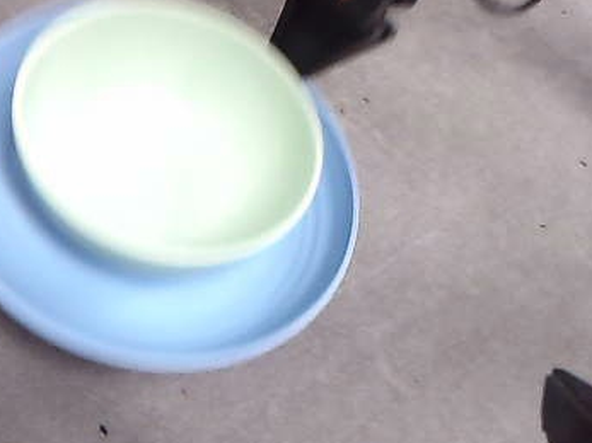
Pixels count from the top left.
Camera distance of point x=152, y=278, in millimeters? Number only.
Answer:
379
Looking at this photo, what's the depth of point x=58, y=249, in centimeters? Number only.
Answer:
37.1
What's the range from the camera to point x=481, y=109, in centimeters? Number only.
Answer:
57.7
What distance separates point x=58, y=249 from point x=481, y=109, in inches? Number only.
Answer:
13.4
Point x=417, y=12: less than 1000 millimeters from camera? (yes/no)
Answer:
Yes.
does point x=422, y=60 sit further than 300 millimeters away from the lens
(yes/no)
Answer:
Yes.
